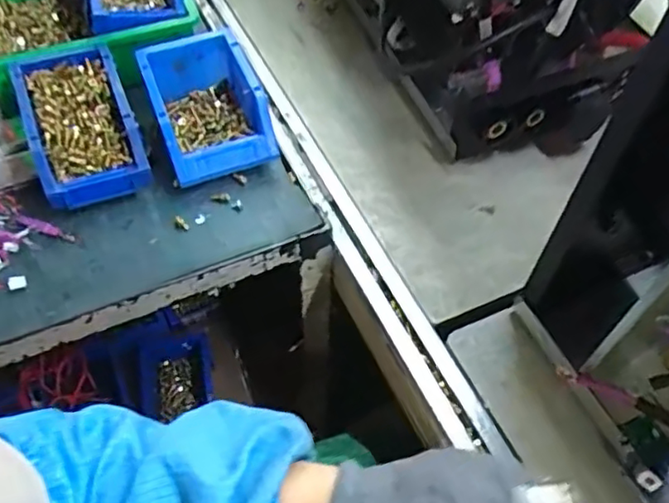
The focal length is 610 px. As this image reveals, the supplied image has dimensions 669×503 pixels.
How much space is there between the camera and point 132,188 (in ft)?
2.003

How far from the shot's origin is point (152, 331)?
3.031 ft

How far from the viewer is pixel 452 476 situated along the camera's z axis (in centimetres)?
33.3

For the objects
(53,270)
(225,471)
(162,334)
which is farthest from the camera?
(162,334)

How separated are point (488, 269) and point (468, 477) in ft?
0.993

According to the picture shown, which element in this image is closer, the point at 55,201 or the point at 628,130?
the point at 628,130

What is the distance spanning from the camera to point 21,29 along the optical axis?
0.726 m

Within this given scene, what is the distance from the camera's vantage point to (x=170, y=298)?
579 millimetres

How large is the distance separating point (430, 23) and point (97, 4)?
0.374m

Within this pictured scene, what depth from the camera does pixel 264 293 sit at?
3.064 ft

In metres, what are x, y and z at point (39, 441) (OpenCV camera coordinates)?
(-0.167, 0.107, 0.332)

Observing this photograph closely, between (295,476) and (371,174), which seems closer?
(295,476)

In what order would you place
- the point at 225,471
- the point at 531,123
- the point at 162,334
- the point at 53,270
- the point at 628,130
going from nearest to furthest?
the point at 225,471 < the point at 628,130 < the point at 53,270 < the point at 531,123 < the point at 162,334

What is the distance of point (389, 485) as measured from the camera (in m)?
0.331

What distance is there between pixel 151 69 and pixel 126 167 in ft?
0.423

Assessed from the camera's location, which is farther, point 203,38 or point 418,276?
point 203,38

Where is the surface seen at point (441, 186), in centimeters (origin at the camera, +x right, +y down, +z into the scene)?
(11.5, -7.0, 66.7)

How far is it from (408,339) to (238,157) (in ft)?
0.821

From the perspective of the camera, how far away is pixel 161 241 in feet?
1.947

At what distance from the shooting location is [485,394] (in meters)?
0.536

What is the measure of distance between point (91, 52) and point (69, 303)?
27.2cm

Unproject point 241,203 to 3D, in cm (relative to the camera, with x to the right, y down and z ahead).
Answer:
(-9.6, -4.9, 62.3)

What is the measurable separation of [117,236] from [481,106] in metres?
0.383
